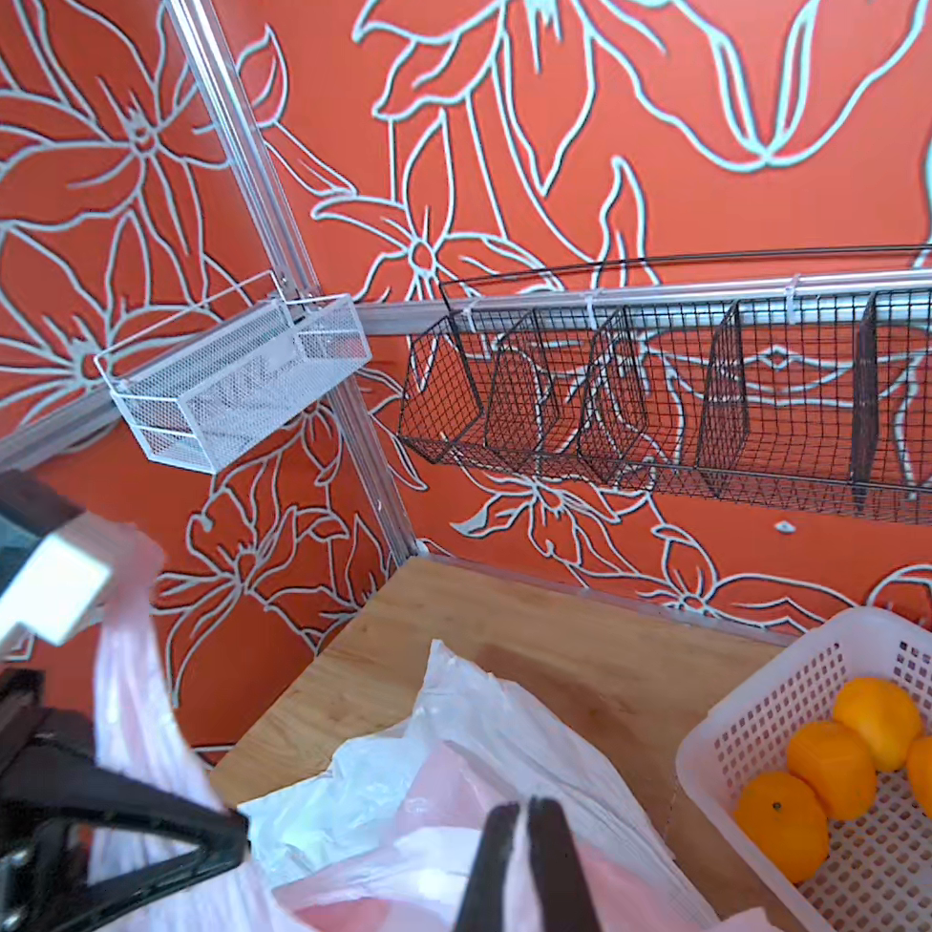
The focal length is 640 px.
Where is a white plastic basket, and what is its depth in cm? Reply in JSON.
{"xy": [218, 393], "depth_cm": 67.0}
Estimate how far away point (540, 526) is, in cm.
93.2
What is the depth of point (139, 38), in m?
0.717
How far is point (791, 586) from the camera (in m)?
0.751
